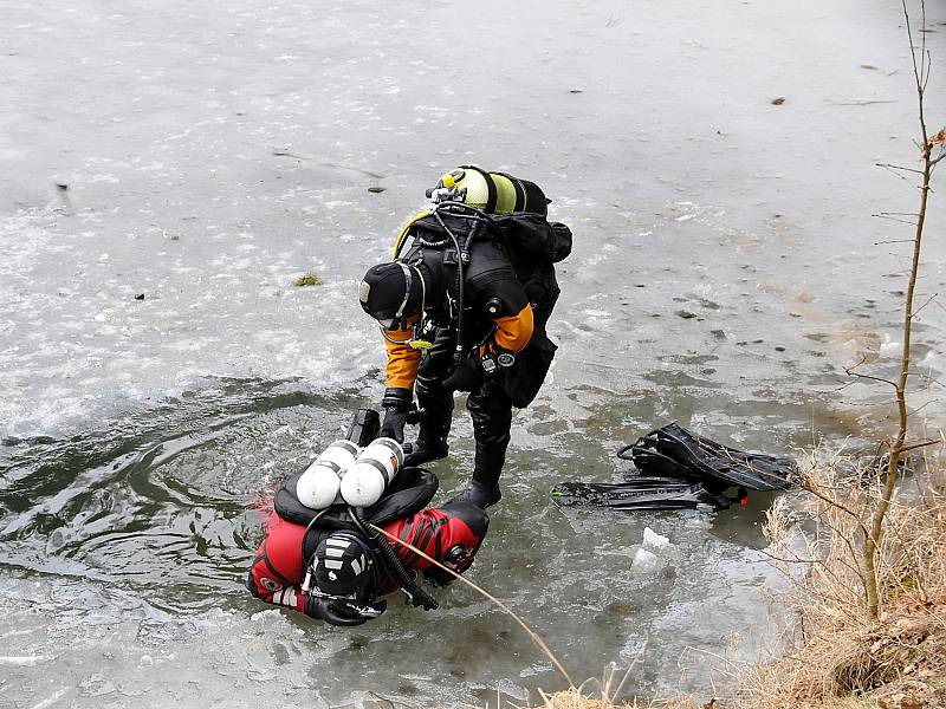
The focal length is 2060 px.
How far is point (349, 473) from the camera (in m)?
7.531
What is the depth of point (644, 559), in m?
8.336
